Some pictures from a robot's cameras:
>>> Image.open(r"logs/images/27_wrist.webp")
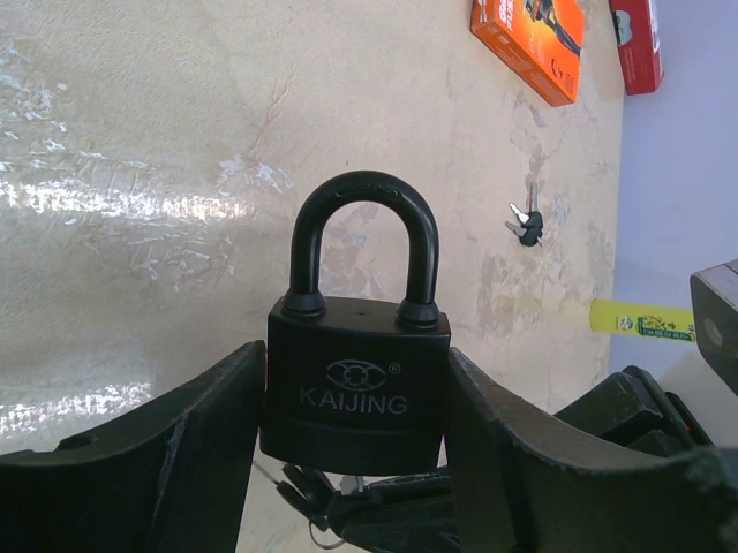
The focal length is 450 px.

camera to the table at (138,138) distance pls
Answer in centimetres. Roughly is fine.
20

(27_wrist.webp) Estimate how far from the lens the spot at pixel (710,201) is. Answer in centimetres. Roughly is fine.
64

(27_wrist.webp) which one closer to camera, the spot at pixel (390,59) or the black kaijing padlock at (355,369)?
black kaijing padlock at (355,369)

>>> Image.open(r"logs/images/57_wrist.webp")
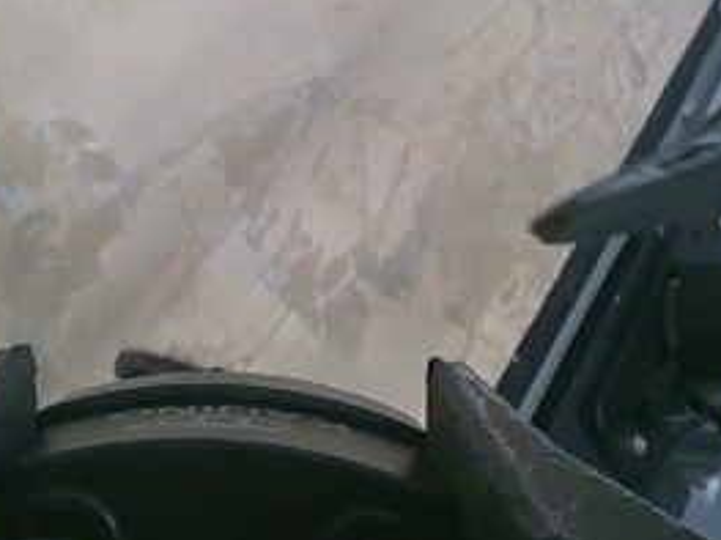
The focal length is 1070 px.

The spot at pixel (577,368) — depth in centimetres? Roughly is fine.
51

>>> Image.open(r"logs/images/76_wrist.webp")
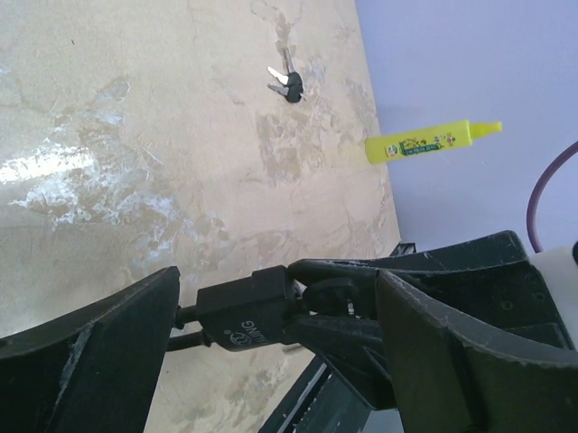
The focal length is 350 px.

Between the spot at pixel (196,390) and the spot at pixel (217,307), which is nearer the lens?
spot at pixel (217,307)

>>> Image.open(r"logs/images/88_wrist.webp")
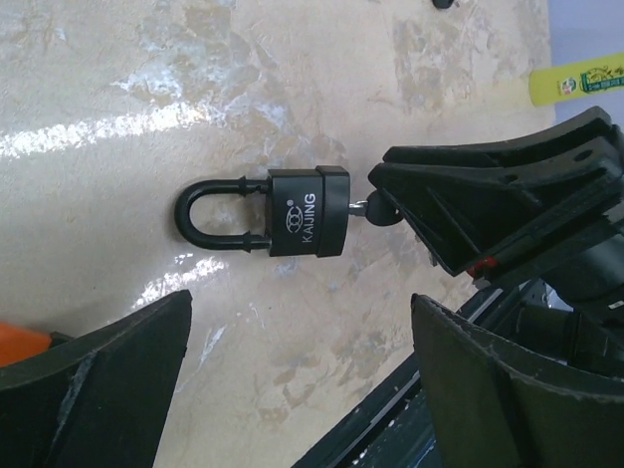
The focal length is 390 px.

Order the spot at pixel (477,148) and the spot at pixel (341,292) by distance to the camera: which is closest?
spot at pixel (477,148)

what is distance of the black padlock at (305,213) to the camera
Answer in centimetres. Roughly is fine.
23

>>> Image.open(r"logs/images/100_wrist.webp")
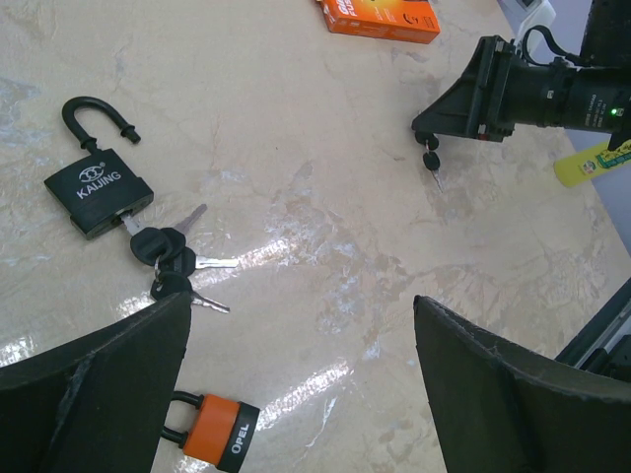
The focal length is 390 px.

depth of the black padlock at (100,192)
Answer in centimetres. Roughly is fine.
27

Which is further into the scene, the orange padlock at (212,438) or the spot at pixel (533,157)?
spot at pixel (533,157)

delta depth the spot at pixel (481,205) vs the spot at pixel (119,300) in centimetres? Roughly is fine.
22

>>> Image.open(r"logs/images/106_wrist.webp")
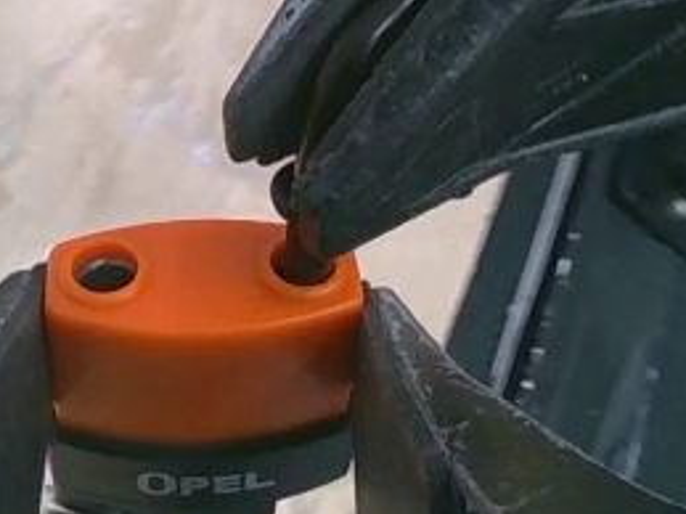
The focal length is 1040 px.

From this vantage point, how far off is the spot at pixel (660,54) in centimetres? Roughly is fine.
13

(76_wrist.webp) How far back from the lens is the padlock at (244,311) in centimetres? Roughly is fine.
17

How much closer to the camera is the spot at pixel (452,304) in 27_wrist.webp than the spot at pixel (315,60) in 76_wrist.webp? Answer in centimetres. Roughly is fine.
11

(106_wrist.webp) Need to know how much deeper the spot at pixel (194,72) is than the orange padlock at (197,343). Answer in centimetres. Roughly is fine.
22

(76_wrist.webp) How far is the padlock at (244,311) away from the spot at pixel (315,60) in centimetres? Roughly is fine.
43

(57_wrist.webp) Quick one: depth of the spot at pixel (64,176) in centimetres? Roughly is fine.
30

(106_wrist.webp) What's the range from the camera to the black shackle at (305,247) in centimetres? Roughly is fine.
13

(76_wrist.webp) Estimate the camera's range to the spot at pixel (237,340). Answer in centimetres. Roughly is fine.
18

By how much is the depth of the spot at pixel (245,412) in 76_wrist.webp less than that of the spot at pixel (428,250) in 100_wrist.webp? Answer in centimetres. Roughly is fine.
11

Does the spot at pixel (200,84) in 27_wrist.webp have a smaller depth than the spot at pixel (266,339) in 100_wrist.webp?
Yes

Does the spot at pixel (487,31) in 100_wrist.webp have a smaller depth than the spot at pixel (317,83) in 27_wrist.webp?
No

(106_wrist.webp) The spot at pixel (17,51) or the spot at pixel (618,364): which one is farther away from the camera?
spot at pixel (618,364)

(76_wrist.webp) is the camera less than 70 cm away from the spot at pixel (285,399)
Yes

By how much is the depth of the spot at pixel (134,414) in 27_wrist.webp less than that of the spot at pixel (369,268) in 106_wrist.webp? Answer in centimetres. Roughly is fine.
30

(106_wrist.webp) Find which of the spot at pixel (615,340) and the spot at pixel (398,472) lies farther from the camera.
spot at pixel (615,340)

